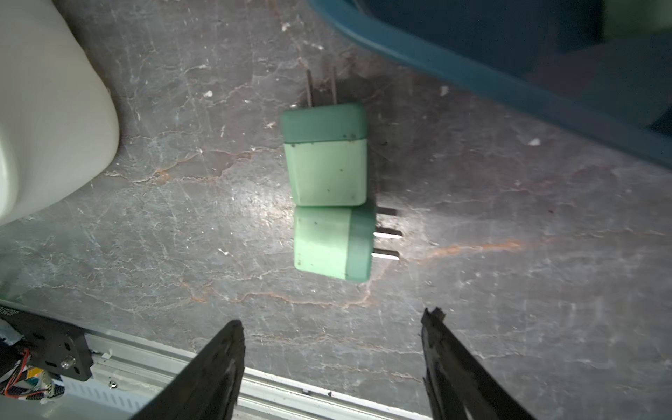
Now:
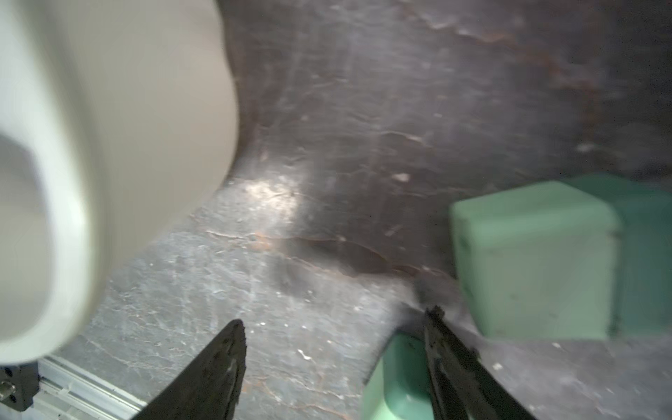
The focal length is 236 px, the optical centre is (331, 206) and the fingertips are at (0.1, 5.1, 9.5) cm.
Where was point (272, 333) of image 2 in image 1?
[198, 242]
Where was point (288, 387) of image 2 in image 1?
[227, 285]
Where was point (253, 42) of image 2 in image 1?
[104, 51]
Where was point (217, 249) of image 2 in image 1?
[143, 192]
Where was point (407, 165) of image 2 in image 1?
[207, 84]
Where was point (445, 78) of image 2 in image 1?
[197, 24]
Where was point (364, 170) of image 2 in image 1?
[188, 99]
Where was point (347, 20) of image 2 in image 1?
[139, 16]
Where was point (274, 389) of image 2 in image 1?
[220, 290]
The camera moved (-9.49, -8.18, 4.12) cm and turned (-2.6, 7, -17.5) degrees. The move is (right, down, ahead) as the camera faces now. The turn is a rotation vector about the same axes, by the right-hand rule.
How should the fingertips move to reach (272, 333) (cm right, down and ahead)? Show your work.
Match in image 1: (198, 242)
Lens distortion: small
With the camera's turn undone = (198, 242) rotated by (2.6, -7, 17.5) degrees = (154, 184)
Disparity in y = 184 - 333 = -149 px
Pixels from centre = 184 - 206 = -22 px
Depth = (focal length · move down - pixels from centre · move ahead) / disparity = (236 · (-8.18) - (-22) · 4.12) / (-149) = (-1930.48 - (-90.64)) / (-149) = -1839.84 / (-149) = 12.3 cm
Right of the camera ≈ -3.1 cm
Down from the camera ≈ 6.2 cm
Offset = (right, down, depth) - fingertips = (-3.1, 6.2, 12.3) - (0.1, 5.1, 9.5) = (-3.2, 1.1, 2.8) cm
Between the fingers? no
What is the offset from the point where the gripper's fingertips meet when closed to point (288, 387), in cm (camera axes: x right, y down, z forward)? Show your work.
Match in image 1: (227, 285)
Lens distortion: small
With the camera's turn undone = (227, 285) rotated by (2.6, -7, 17.5) degrees = (173, 237)
Disparity in y = 237 - 387 = -150 px
Pixels from centre = 237 - 206 = 31 px
Depth = (focal length · move down - pixels from centre · move ahead) / disparity = (236 · (-8.18) - 31 · 4.12) / (-150) = (-1930.48 - 127.72) / (-150) = -2058.2 / (-150) = 13.7 cm
Right of the camera ≈ -2.5 cm
Down from the camera ≈ 9.9 cm
Offset = (right, down, depth) - fingertips = (-2.5, 9.9, 13.7) - (0.1, 5.1, 9.5) = (-2.6, 4.8, 4.2) cm
Between the fingers? no
